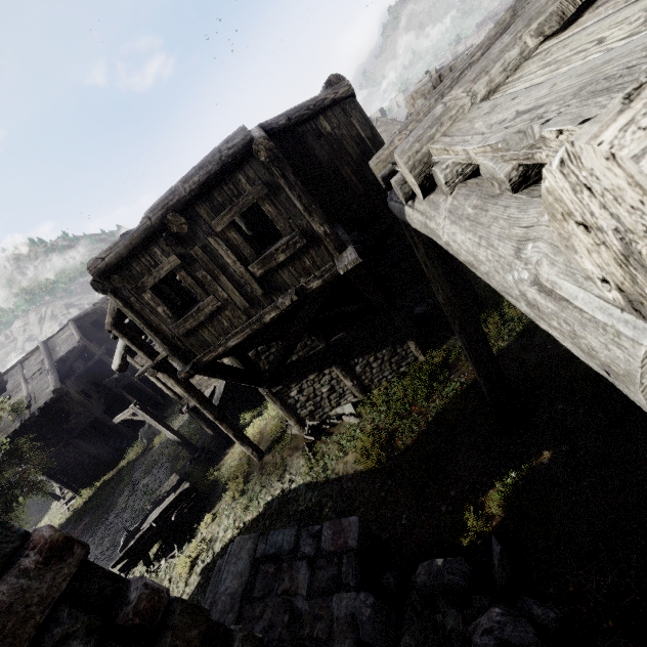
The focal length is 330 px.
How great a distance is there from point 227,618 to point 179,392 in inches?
365

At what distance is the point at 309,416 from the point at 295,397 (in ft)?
3.10

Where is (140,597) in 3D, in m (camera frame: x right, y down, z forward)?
(-1.46, 2.18, 2.62)

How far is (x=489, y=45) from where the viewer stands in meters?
3.92

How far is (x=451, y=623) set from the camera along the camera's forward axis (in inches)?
181

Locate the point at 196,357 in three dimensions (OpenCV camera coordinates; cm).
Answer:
(-308, 83, 794)

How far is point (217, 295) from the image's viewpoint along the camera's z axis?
23.8 feet

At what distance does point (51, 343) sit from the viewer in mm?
25188

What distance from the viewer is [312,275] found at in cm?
715

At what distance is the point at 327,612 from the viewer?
5.42 metres

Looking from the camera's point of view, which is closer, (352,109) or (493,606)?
(493,606)

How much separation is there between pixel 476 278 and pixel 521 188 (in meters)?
13.5

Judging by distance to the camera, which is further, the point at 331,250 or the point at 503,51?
the point at 331,250

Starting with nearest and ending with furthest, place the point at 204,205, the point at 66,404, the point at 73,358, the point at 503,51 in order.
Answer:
the point at 503,51 < the point at 204,205 < the point at 66,404 < the point at 73,358

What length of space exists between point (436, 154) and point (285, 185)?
4.64 m

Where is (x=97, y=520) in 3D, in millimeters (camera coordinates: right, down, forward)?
(-12653, 11040, 18400)

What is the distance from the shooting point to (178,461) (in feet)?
58.0

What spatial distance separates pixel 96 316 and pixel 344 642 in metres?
29.1

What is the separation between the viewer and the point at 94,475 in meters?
23.9

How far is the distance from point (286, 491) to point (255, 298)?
6.28 m

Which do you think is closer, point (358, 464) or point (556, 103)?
point (556, 103)

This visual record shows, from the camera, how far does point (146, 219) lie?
6.54 meters

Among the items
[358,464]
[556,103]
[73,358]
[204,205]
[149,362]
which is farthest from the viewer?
[73,358]
